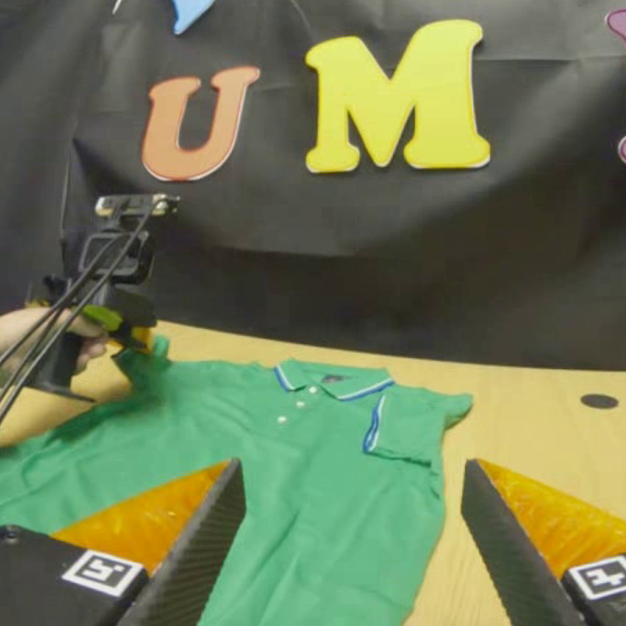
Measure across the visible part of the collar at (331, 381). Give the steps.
Actual size ≈ 14.6 cm
Opposite edges: (277, 375), (385, 387)
Apparent size = sqrt((385 - 277)^2 + (387 - 375)^2) = 109 px
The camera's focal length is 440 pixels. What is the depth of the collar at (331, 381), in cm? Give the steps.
Distance = focal length * actual size / apparent size = 440 * 14.6 / 109 = 58.9 cm
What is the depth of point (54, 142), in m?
0.916
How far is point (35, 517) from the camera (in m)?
0.236
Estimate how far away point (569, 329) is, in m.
0.653
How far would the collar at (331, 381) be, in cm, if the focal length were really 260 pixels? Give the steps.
Distance = focal length * actual size / apparent size = 260 * 14.6 / 109 = 34.8 cm
